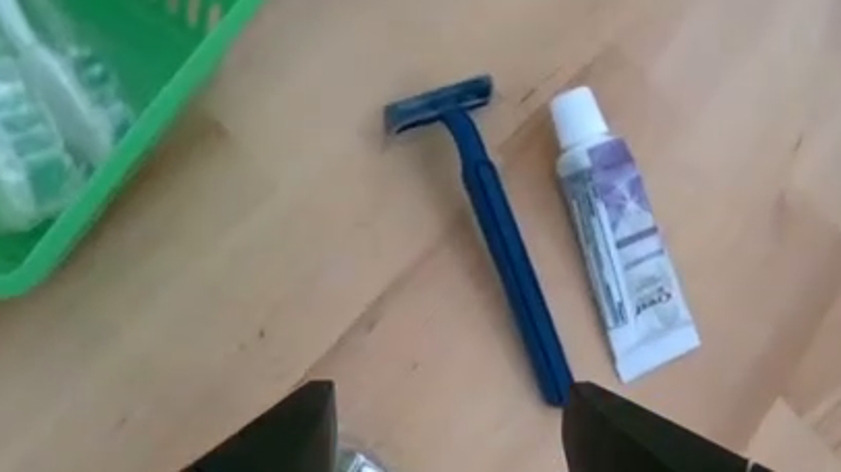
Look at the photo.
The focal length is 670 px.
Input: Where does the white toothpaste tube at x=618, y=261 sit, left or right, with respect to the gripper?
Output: right
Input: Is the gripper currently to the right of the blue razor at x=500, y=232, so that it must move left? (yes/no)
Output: No.
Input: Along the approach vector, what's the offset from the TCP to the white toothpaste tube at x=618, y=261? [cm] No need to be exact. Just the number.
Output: 13
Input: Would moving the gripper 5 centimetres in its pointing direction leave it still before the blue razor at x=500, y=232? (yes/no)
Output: Yes.
